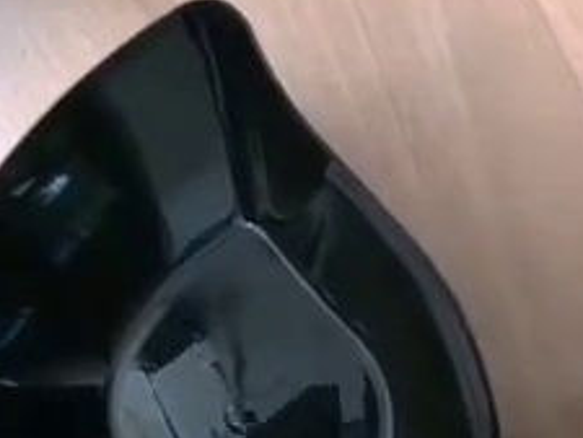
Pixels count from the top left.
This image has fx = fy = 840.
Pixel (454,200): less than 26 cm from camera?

Yes.

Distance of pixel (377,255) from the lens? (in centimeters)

About 10.4 cm.

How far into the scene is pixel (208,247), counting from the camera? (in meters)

About 0.118 m.

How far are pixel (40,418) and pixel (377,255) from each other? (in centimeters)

About 6.2 cm.

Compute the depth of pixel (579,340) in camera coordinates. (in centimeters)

About 10.2 cm.

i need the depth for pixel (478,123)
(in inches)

About 4.2 in.

